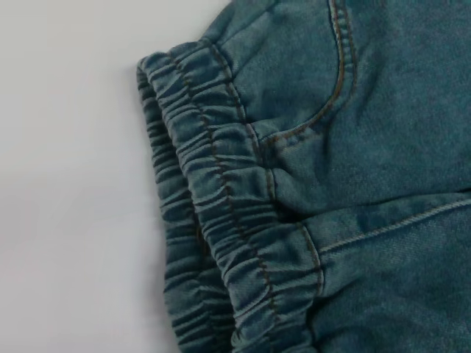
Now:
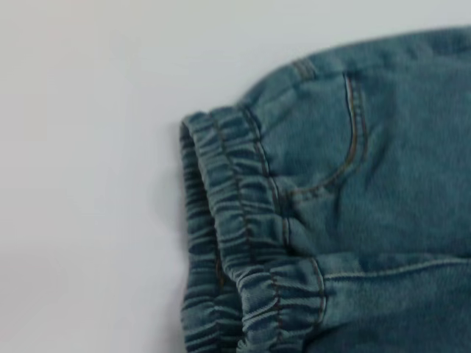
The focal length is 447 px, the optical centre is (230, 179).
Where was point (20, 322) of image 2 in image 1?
out of view
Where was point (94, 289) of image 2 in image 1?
[57, 170]
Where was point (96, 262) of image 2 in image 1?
[58, 143]
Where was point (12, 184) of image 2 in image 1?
out of view
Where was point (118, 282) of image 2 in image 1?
[83, 163]
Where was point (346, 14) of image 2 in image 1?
out of view
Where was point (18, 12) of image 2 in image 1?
out of view
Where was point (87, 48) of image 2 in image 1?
out of view
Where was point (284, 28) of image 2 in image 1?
out of view
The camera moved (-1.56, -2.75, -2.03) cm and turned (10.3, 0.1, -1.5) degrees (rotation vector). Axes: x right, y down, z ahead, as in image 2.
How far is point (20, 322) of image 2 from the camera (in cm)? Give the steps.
Match in image 1: out of view, so can't triangulate
Depth ≈ 25.6 cm
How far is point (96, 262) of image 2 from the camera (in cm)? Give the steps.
Match in image 1: (58, 143)
Lens distortion: small
Without the rotation = (58, 143) rotated by (-10.3, -0.1, 1.5) degrees = (57, 219)
Disparity in y = 219 − 262 = -43 px
Pixels from centre = 219 − 179 = 40 px
Depth = (focal length × move down − pixels from centre × move ahead) ÷ disparity = (447 × (-2.75) − 40 × (-2.03)) ÷ (-43) = (-1229.25 − (-81.2)) ÷ (-43) = -1148.05 ÷ (-43) = 26.7 cm
